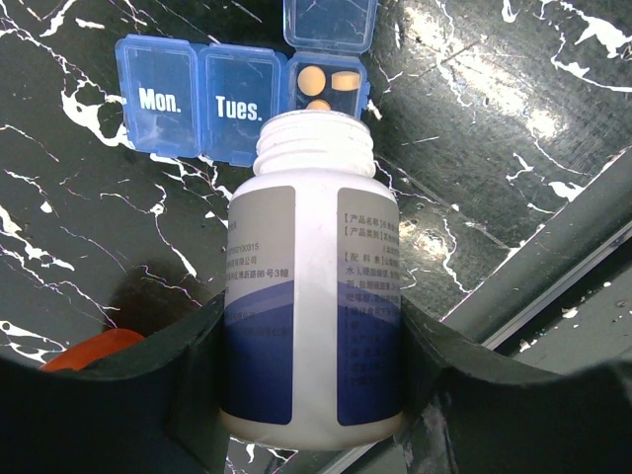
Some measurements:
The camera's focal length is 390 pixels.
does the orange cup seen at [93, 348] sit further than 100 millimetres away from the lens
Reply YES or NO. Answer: YES
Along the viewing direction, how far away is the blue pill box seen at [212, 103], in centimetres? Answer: 13.3
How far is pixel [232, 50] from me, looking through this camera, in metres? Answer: 0.125
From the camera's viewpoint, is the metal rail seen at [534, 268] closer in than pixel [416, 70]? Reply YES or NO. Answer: NO
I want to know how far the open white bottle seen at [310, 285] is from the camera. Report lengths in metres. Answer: 0.090
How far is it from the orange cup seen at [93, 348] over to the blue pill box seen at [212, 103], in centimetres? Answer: 14.2
